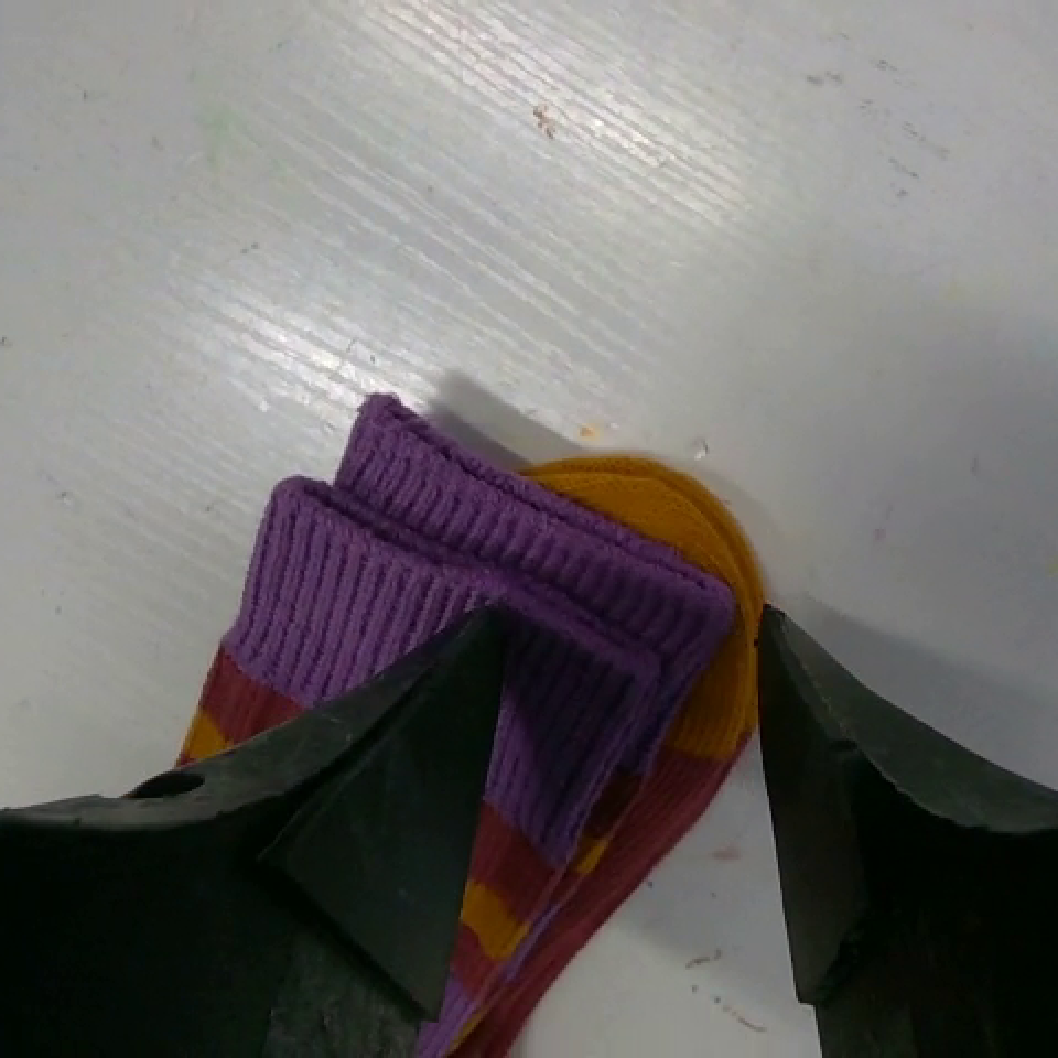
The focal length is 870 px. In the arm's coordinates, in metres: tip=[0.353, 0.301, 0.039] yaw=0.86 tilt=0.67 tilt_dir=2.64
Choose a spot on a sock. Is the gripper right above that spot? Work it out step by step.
Sock: at (635, 825)
Where the gripper would land: (626, 631)
Offset right in the picture ~ -0.001 m
Offset up in the picture ~ -0.046 m
Picture right, in the arm's axes = (cos(yaw), sin(yaw)) = (cos(0.86), sin(0.86)) = (0.652, 0.758)
Picture up, in the arm's axes = (-sin(yaw), cos(yaw)) = (-0.758, 0.652)
Move = offset right * picture right + offset up * picture up = -0.001 * (0.652, 0.758) + (-0.046) * (-0.758, 0.652) = (0.034, -0.031) m
Goal = tip + move = (0.353, 0.301) + (0.034, -0.031) = (0.387, 0.270) m
Length of the move = sqrt(0.034**2 + (-0.031)**2) = 0.046 m
Lined up (within 0.02 m)? 0.046 >= 0.02, so no
